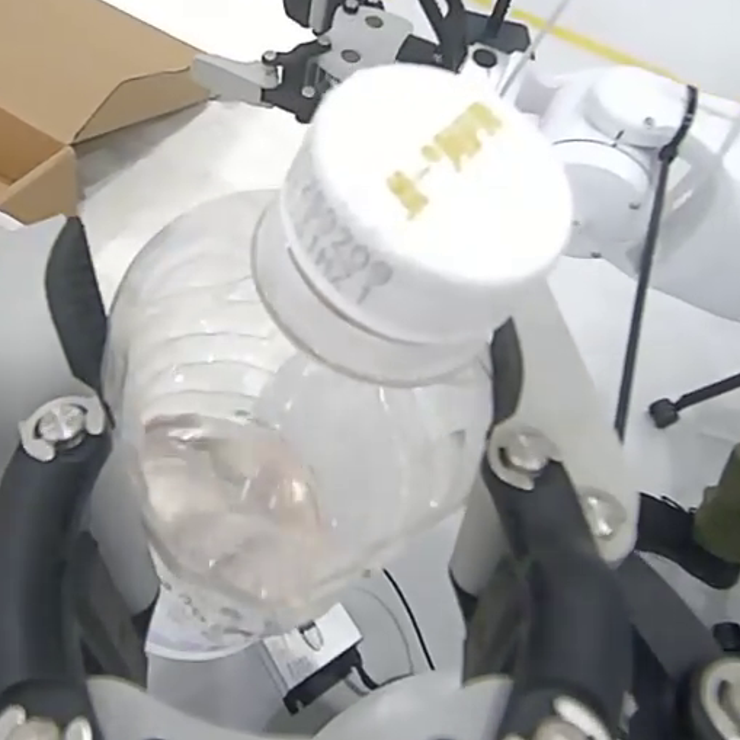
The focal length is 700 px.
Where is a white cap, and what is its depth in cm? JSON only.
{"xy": [426, 201], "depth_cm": 7.8}
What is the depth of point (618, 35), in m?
2.842
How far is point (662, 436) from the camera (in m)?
1.469
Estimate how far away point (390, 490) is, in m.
0.103
